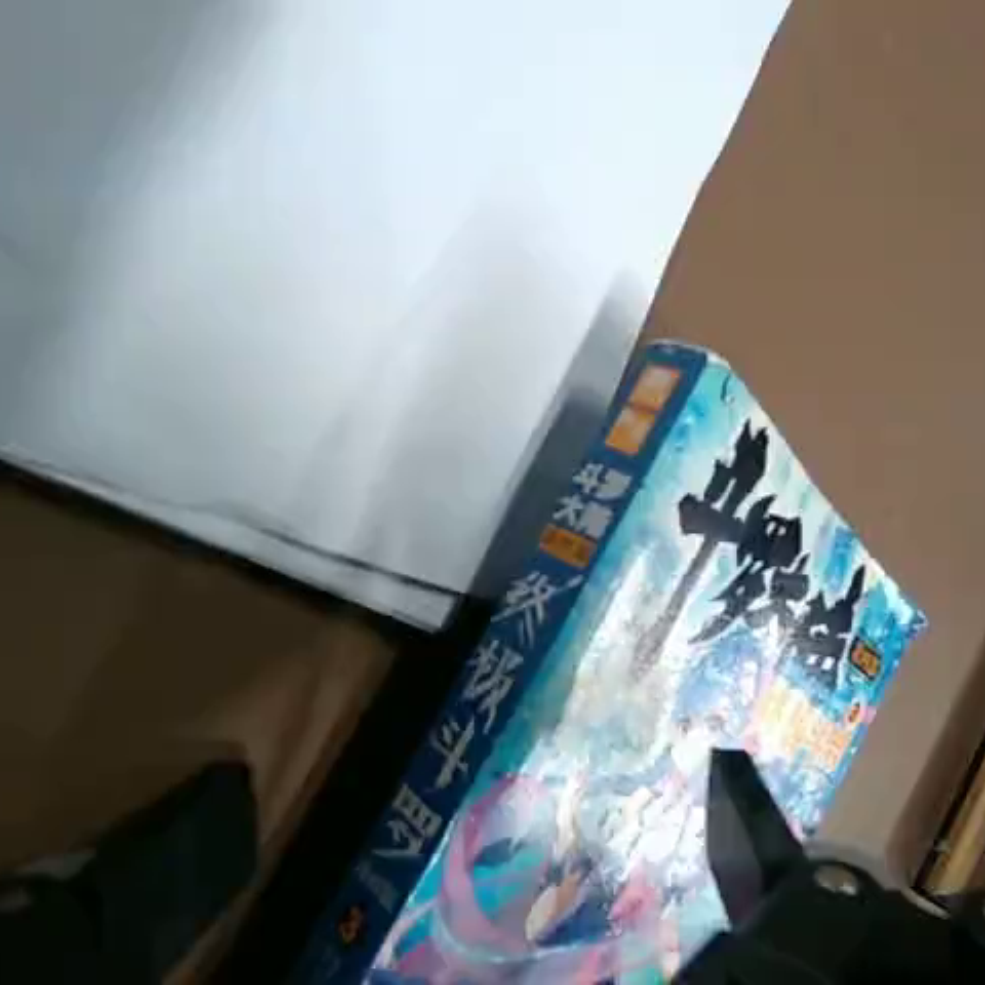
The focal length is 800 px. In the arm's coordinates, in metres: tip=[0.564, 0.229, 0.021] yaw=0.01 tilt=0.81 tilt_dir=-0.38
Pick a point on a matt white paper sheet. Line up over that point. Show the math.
Matt white paper sheet: pixel (280, 245)
Going straight down, the gripper lands at: (484, 762)
Offset right in the image ≈ -0.021 m
Offset up in the image ≈ 0.097 m
Image right, in the arm's axes = (cos(yaw), sin(yaw)) = (cos(0.01), sin(0.01)) = (1.000, 0.010)
Image up, in the arm's axes = (-sin(yaw), cos(yaw)) = (-0.010, 1.000)
Move = offset right · image right + offset up · image up = -0.021 · (1.000, 0.010) + 0.097 · (-0.010, 1.000) = (-0.022, 0.097) m
Target = tip + move = (0.564, 0.229) + (-0.022, 0.097) = (0.542, 0.326) m
Distance to move = √((-0.022)² + 0.097²) = 0.099 m
Lined up already (within 0.02 m)? 0.099 ≥ 0.02, so no
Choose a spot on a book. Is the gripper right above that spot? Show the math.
Book: pixel (628, 698)
Going straight down, the gripper lands at: (484, 762)
Offset right in the image ≈ 0.024 m
Offset up in the image ≈ 0.011 m
Image right, in the arm's axes = (cos(yaw), sin(yaw)) = (cos(0.01), sin(0.01)) = (1.000, 0.010)
Image up, in the arm's axes = (-sin(yaw), cos(yaw)) = (-0.010, 1.000)
Move = offset right · image right + offset up · image up = 0.024 · (1.000, 0.010) + 0.011 · (-0.010, 1.000) = (0.024, 0.011) m
Target = tip + move = (0.564, 0.229) + (0.024, 0.011) = (0.588, 0.240) m
Distance to move = √(0.024² + 0.011²) = 0.026 m
Lined up (within 0.02 m)? 0.026 ≥ 0.02, so no
